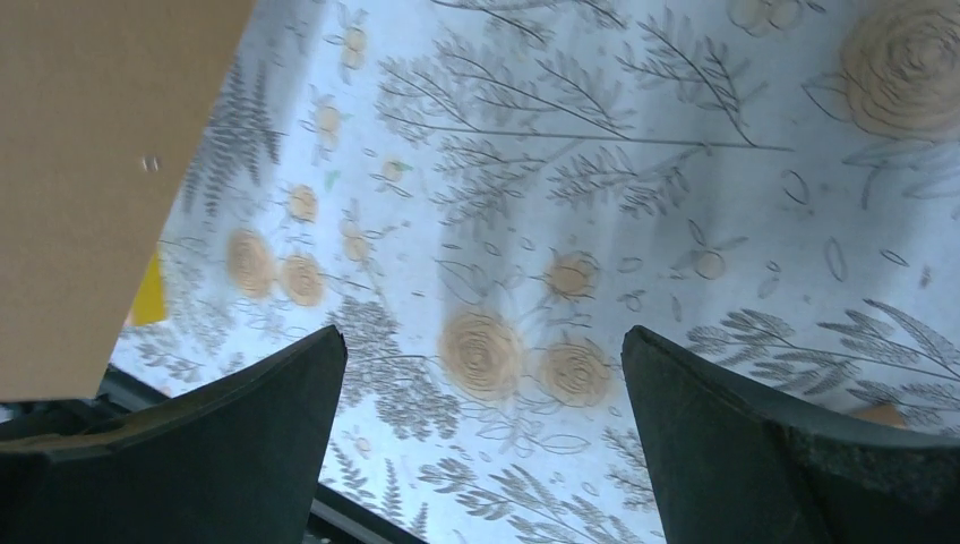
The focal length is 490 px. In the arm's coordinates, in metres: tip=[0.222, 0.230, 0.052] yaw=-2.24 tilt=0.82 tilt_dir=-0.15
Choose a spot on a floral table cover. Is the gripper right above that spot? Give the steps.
Floral table cover: pixel (502, 178)
Where the gripper would land: (542, 303)
Gap right in the picture ≈ -0.016 m
Gap up in the picture ≈ 0.048 m
Picture right, in the arm's axes = (cos(yaw), sin(yaw)) = (cos(-2.24), sin(-2.24)) = (-0.620, -0.784)
Picture up, in the arm's axes = (-sin(yaw), cos(yaw)) = (0.784, -0.620)
Move = gap right · picture right + gap up · picture up = -0.016 · (-0.620, -0.784) + 0.048 · (0.784, -0.620) = (0.048, -0.017) m
Target = tip + move = (0.222, 0.230) + (0.048, -0.017) = (0.270, 0.213) m
Length of the move = √(0.048² + (-0.017)²) = 0.051 m
Lined up (within 0.02 m)? 0.051 ≥ 0.02, so no
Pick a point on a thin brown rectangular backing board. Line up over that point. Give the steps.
Thin brown rectangular backing board: pixel (114, 65)
Where the gripper would land: (542, 303)
Gap right in the picture ≈ -0.115 m
Gap up in the picture ≈ 0.085 m
Picture right, in the arm's axes = (cos(yaw), sin(yaw)) = (cos(-2.24), sin(-2.24)) = (-0.620, -0.784)
Picture up, in the arm's axes = (-sin(yaw), cos(yaw)) = (0.784, -0.620)
Move = gap right · picture right + gap up · picture up = -0.115 · (-0.620, -0.784) + 0.085 · (0.784, -0.620) = (0.138, 0.037) m
Target = tip + move = (0.222, 0.230) + (0.138, 0.037) = (0.360, 0.267) m
Length of the move = √(0.138² + 0.037²) = 0.143 m
Lined up already (within 0.02 m)? 0.143 ≥ 0.02, so no
